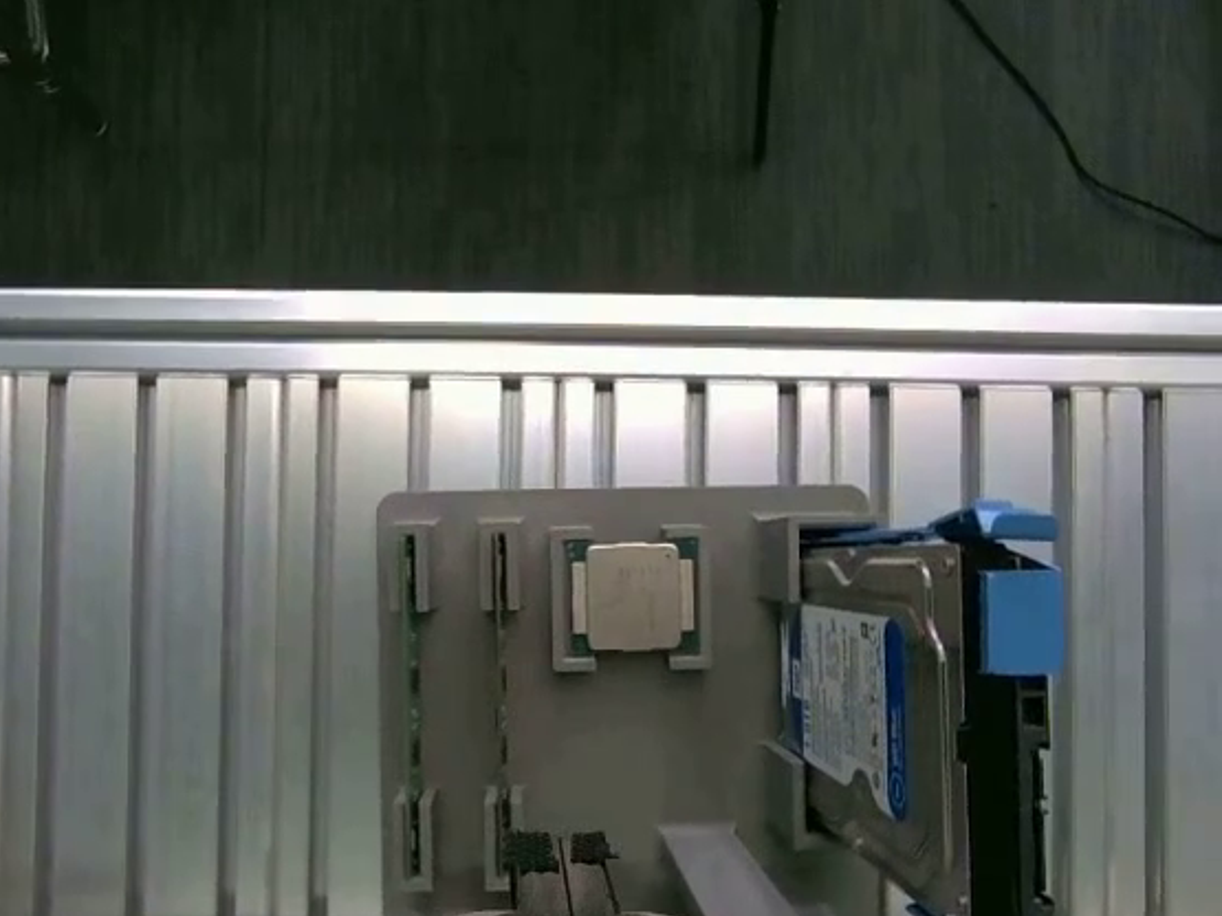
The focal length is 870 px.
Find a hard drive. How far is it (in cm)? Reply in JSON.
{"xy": [921, 734], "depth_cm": 23.5}
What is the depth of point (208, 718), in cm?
37.1
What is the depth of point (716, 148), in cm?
124.8
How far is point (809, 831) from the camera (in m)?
0.326
